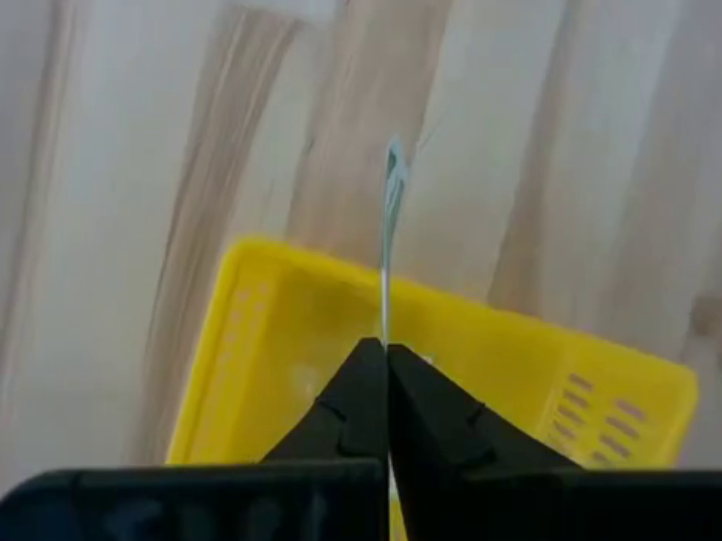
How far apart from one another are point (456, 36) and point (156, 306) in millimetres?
155

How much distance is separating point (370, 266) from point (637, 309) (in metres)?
0.115

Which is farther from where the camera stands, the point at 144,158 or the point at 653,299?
the point at 653,299

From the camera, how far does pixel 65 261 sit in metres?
0.185

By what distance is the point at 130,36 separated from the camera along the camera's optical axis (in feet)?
0.588

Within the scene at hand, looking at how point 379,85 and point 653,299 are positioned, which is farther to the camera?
point 653,299

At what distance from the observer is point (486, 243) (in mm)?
203

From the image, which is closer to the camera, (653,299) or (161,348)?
(161,348)

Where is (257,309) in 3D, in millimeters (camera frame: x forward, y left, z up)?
(192, 40, -15)

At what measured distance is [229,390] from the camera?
0.638ft

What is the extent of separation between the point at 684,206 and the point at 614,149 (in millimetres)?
39

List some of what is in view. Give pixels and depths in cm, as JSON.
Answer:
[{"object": "small pale strip packet", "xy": [390, 226], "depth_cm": 19.6}, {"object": "yellow tray", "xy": [294, 357], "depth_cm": 19.6}]

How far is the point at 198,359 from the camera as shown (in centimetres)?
19.1

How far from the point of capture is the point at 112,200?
0.185 meters

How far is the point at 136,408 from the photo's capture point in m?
0.194

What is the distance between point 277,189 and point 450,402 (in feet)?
0.438

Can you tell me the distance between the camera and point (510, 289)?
8.11 inches

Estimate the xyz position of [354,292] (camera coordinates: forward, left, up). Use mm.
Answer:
(194, 3, -9)
